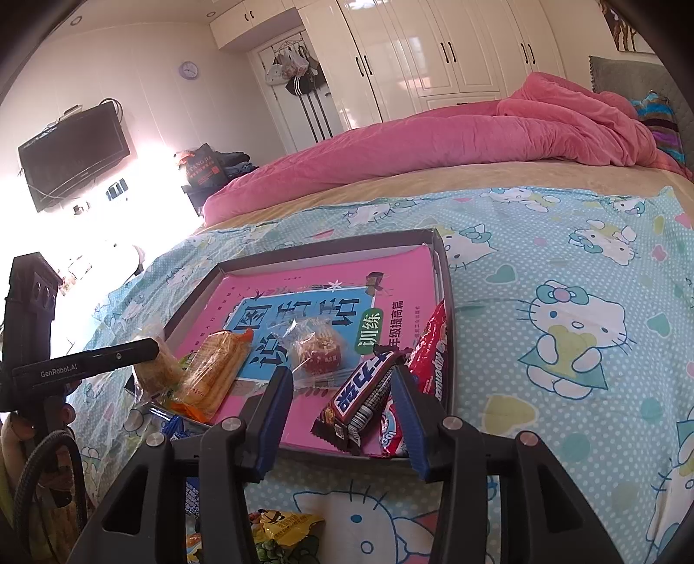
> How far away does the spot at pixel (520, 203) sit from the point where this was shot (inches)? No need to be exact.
12 inches
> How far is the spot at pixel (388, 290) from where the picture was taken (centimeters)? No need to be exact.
25 centimeters
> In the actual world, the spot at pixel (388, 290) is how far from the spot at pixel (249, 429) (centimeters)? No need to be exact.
20 centimeters
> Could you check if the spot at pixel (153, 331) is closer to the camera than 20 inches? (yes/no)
Yes
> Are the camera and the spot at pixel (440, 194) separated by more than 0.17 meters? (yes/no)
Yes
